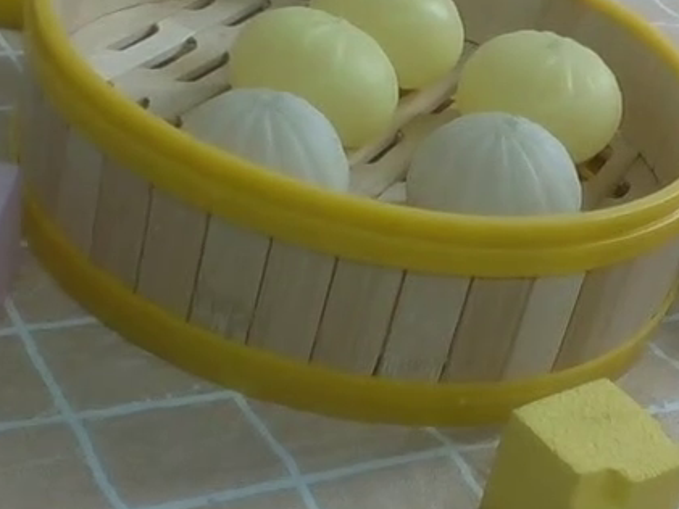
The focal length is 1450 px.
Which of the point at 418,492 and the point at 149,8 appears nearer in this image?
the point at 418,492

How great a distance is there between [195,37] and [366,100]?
0.276 ft

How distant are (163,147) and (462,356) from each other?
0.10 metres

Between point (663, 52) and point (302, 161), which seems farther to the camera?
point (663, 52)

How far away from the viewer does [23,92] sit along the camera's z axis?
0.42 m

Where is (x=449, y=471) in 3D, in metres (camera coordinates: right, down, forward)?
(0.029, 0.058, 0.385)

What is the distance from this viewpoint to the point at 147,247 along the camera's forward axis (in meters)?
0.39

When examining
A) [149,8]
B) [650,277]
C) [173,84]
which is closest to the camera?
[650,277]

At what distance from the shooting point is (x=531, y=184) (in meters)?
0.40

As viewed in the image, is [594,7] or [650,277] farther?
[594,7]

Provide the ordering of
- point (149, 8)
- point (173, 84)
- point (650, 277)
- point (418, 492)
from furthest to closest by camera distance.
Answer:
point (149, 8) → point (173, 84) → point (650, 277) → point (418, 492)

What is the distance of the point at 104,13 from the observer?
49.1 centimetres

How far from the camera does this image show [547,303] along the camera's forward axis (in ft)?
1.27

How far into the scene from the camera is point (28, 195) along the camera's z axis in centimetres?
42.5

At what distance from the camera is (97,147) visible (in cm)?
38.7

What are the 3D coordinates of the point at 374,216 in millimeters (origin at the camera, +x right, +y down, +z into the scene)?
(9, -9, 364)

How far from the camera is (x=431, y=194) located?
0.41 meters

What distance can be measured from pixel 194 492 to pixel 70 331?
70 millimetres

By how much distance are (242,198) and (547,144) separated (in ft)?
0.33

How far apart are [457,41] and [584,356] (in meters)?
0.14

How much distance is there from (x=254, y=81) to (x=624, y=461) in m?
0.17

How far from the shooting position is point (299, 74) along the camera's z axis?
44.2cm

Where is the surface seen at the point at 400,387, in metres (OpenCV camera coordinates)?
(0.016, 0.036, 0.391)
